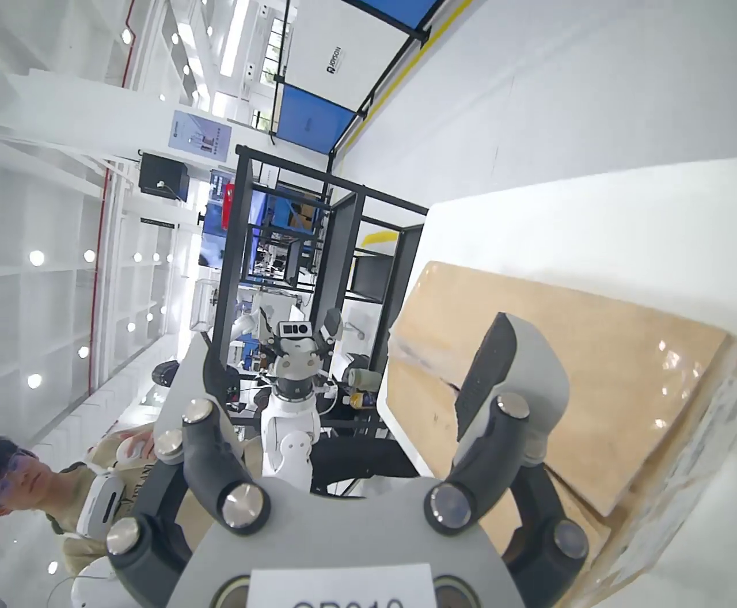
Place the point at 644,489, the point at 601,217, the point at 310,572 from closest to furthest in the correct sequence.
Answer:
1. the point at 310,572
2. the point at 644,489
3. the point at 601,217

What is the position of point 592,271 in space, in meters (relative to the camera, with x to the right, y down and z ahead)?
(0.295, -0.038, 0.344)

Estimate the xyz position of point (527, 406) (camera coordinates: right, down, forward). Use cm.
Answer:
(4.4, 2.8, 7.3)

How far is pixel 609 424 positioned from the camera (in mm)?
171

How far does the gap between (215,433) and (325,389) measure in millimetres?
440

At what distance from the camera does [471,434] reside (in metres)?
0.076

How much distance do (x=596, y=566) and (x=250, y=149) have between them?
0.867 metres

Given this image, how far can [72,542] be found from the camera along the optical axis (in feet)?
1.868

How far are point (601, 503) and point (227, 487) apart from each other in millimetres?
219

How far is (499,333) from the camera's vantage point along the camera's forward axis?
9.4 centimetres

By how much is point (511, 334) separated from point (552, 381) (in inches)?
0.68

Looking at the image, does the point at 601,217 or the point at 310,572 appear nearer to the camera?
the point at 310,572

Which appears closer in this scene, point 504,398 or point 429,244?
point 504,398

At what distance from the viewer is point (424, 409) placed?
0.358 m

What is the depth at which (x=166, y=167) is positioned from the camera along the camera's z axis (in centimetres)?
287.8

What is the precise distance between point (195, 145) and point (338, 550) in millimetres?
3765

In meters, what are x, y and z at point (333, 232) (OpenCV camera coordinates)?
(-0.104, -0.253, 1.047)

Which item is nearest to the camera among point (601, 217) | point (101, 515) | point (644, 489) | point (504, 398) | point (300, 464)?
point (504, 398)

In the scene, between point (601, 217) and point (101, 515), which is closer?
point (601, 217)

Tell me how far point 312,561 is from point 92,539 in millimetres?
965

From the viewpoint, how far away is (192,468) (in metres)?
0.065

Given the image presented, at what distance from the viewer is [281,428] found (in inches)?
18.44

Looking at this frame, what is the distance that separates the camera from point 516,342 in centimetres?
8.4
